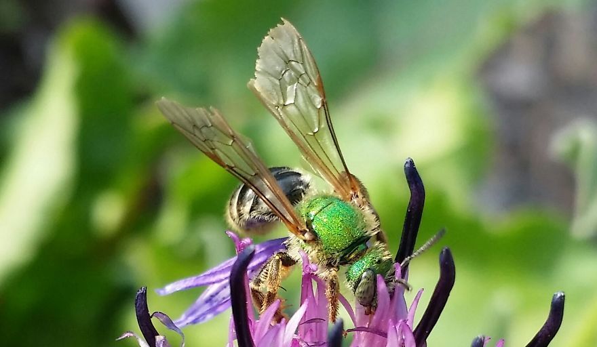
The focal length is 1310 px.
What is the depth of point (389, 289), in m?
0.050
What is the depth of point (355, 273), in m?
0.049
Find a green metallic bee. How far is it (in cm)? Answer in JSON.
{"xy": [290, 188], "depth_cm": 5.2}
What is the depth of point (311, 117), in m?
0.054
